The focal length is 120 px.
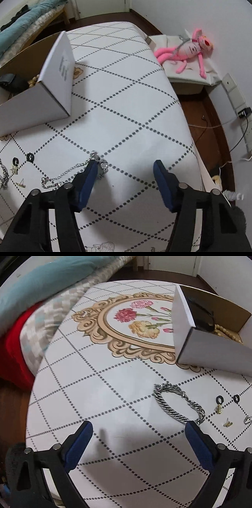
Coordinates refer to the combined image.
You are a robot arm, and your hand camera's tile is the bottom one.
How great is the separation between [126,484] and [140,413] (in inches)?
3.83

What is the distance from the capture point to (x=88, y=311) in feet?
0.76

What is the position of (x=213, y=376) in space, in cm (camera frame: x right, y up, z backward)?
(13.1, 0.9, -14.3)

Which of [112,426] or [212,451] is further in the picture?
[112,426]

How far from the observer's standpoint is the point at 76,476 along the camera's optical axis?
0.382 feet

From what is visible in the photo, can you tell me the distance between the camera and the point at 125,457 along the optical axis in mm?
123

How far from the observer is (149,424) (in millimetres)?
134

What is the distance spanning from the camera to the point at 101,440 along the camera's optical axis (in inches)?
5.27

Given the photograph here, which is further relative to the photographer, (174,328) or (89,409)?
(174,328)

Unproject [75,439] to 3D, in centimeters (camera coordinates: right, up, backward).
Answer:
(-4.2, -4.4, -8.0)

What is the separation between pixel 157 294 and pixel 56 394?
312 mm

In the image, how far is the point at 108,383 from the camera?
0.524 ft

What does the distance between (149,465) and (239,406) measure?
163 millimetres

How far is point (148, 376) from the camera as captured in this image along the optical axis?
156mm

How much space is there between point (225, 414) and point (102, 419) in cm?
17.2

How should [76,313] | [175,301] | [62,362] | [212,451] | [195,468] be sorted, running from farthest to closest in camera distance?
[76,313], [62,362], [175,301], [195,468], [212,451]

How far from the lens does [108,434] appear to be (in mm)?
135
